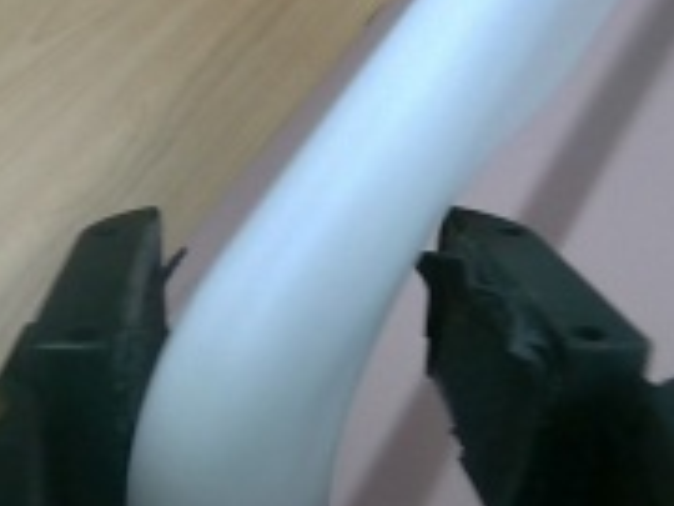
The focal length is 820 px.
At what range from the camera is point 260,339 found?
0.084 meters

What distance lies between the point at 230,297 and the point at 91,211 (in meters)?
0.276

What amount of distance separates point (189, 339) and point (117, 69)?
322 millimetres

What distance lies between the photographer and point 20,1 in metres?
0.383

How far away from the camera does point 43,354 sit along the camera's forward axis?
0.076m

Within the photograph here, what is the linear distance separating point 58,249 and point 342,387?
26.9 cm

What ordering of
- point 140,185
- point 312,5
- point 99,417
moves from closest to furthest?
1. point 99,417
2. point 140,185
3. point 312,5

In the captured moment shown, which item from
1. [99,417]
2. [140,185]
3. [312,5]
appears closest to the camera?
[99,417]

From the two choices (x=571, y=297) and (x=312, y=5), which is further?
(x=312, y=5)

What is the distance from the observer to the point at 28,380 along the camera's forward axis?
76 mm

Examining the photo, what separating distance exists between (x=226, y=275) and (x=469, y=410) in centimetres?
3.3

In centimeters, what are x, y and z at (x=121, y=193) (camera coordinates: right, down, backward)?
(-9.6, -2.6, -35.2)

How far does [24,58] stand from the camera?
370 mm

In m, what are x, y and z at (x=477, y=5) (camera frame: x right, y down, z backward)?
(0.017, -0.030, -0.103)

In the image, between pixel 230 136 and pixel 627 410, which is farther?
pixel 230 136

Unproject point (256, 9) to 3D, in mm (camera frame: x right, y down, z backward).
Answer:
(-42, -123, -417)

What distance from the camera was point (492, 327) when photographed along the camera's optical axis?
90mm

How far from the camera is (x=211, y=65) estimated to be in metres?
0.395

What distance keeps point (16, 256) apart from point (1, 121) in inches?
2.65

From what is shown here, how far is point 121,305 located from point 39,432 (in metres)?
0.019

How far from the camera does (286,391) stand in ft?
0.278

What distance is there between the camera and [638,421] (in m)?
0.079
